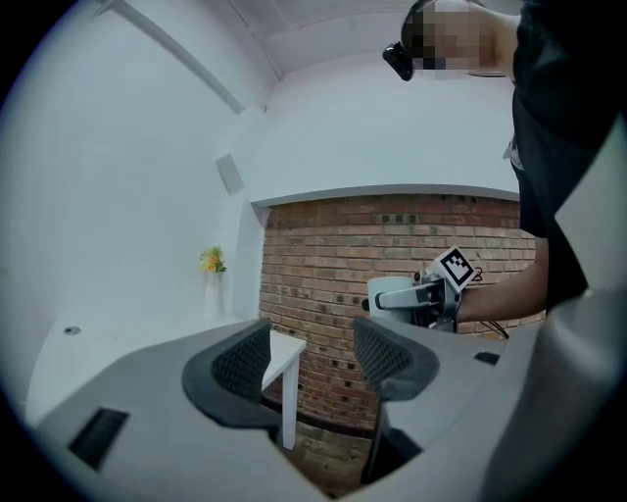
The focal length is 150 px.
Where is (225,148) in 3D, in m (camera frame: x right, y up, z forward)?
(-0.510, 0.591, 0.691)

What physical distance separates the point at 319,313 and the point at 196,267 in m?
0.692

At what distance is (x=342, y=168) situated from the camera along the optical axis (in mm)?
649

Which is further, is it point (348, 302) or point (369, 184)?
point (348, 302)

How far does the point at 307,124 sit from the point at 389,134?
0.511 metres

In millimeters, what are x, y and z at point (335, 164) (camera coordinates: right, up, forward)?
(109, 421, 665)

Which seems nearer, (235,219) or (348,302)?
(348,302)

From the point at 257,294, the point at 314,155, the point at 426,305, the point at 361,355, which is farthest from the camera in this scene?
the point at 257,294

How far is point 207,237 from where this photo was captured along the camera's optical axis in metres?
0.717

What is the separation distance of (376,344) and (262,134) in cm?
126.7

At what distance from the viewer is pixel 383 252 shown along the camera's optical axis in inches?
26.36

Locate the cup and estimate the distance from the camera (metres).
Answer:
(376, 287), 0.226 metres

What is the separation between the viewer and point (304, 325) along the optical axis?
0.750 metres

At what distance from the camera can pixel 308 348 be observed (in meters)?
0.721

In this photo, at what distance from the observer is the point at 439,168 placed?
1.614ft

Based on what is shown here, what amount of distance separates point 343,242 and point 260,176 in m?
0.635

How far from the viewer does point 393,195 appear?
687mm

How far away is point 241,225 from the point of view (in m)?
0.778
